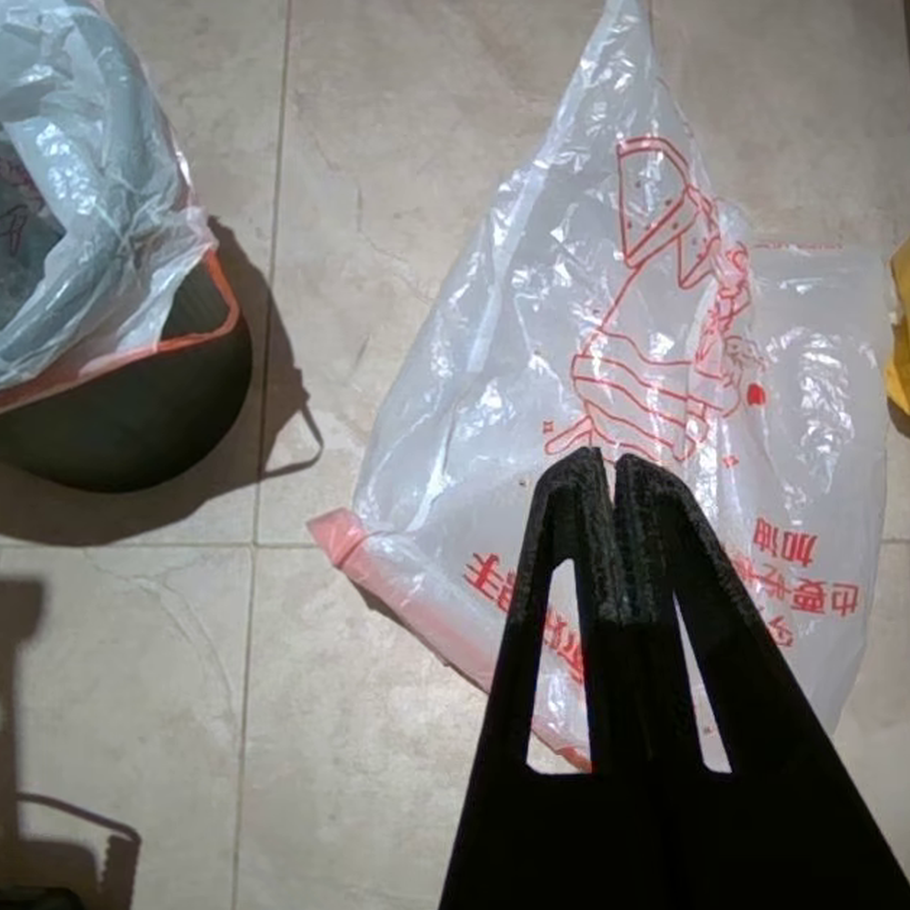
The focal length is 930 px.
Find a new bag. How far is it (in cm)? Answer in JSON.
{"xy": [651, 430], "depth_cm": 62.2}
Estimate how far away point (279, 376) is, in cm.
70.3
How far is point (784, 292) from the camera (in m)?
0.62
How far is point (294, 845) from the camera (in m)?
0.63
